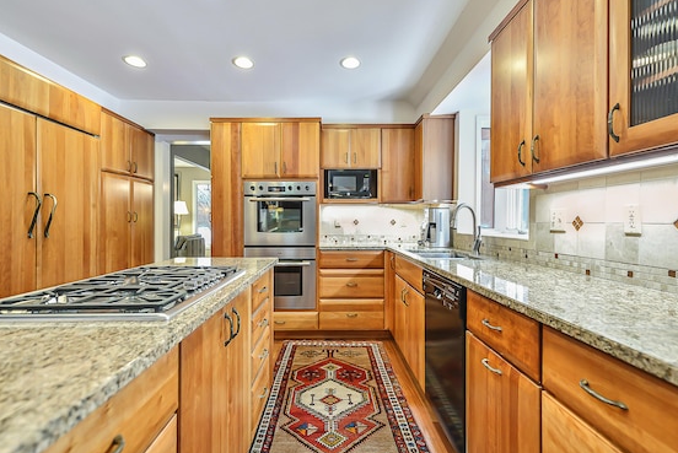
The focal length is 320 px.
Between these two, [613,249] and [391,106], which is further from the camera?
[391,106]

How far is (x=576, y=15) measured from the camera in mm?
1144

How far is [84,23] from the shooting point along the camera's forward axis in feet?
7.37

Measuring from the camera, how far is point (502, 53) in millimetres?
1636

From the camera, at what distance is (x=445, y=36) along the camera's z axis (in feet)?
7.76

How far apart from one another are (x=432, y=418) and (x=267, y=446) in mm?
967

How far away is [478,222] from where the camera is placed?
2.83m

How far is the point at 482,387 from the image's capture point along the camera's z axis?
124cm

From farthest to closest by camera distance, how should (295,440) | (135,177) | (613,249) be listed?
(135,177)
(295,440)
(613,249)

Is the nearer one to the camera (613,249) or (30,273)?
(613,249)

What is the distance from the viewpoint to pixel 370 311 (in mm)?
3180

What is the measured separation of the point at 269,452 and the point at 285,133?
8.92 feet

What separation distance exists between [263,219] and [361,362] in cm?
168

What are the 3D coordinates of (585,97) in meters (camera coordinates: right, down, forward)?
(0.85, -0.45, 1.12)

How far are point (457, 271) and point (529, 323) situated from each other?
613 mm

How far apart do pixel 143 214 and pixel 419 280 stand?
294cm

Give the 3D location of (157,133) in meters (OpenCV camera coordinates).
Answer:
(-2.09, -1.07, 3.65)

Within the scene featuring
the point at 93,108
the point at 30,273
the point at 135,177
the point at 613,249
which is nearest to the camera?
the point at 613,249

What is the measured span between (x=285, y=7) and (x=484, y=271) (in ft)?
6.57

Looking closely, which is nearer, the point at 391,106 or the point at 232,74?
the point at 232,74

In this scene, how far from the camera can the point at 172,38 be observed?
241 cm

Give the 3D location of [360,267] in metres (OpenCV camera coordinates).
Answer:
(0.21, 0.41, 3.21)

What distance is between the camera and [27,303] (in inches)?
33.5
